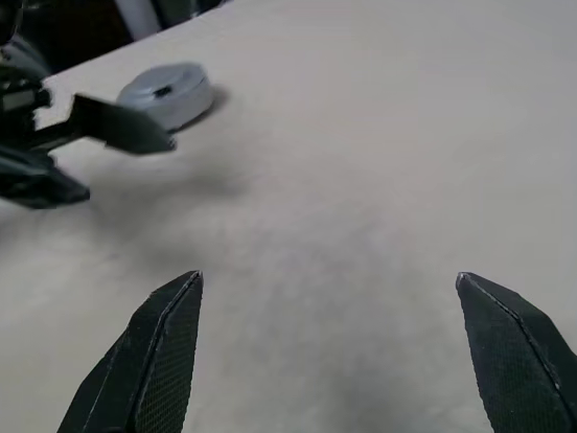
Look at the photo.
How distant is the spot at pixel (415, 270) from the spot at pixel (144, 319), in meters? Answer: approximately 0.136 meters
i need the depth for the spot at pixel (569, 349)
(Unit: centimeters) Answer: approximately 7.2 centimeters
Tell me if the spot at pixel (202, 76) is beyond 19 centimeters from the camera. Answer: yes
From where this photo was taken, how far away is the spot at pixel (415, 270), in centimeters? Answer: approximately 18.5 centimeters
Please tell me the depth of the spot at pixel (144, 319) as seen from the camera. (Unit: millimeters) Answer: approximately 78 millimeters
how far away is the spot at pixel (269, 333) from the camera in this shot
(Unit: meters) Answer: approximately 0.181 meters
